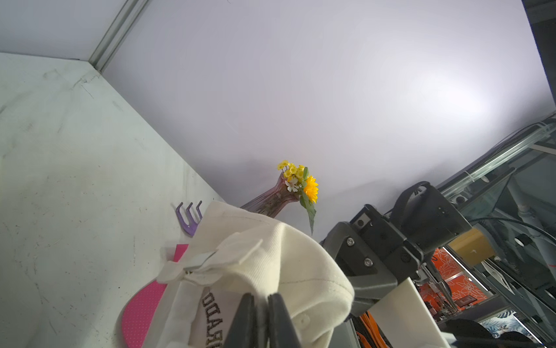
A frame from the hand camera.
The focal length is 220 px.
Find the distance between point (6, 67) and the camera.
37.3 centimetres.
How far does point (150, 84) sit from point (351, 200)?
75.7 centimetres.
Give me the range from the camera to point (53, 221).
29.2 centimetres.
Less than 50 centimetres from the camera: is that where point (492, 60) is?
No.
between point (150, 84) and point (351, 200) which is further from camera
Point (351, 200).
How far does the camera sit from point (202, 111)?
69.1 centimetres.
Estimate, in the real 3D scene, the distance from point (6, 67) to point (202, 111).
40.5 centimetres.
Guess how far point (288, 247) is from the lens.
13.5 centimetres.
